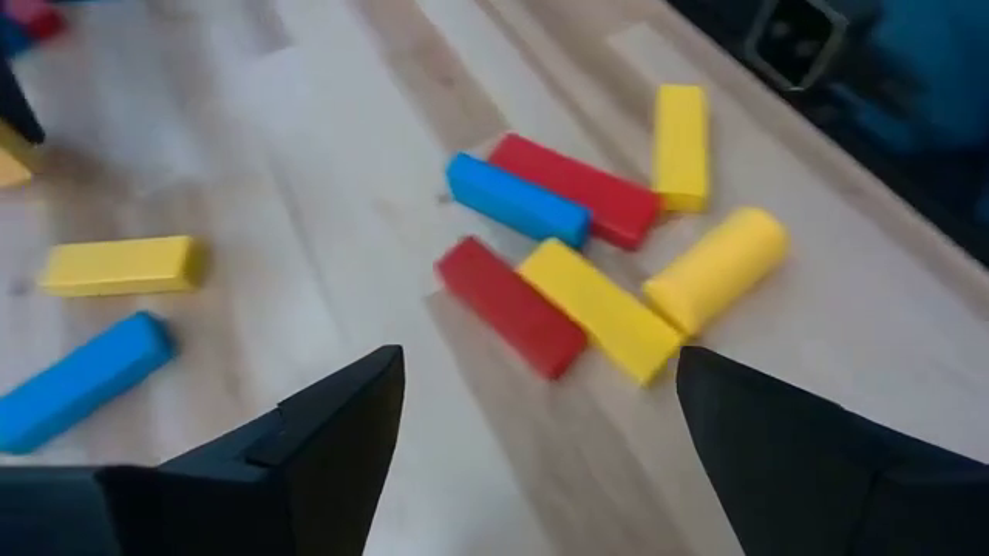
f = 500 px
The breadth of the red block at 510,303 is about 0.026 metres.
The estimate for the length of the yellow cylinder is 0.064 metres.
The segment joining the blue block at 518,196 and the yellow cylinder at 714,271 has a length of 0.094 metres.
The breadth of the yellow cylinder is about 0.030 metres.
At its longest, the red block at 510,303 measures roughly 0.077 metres.
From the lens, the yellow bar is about 0.217 metres away.
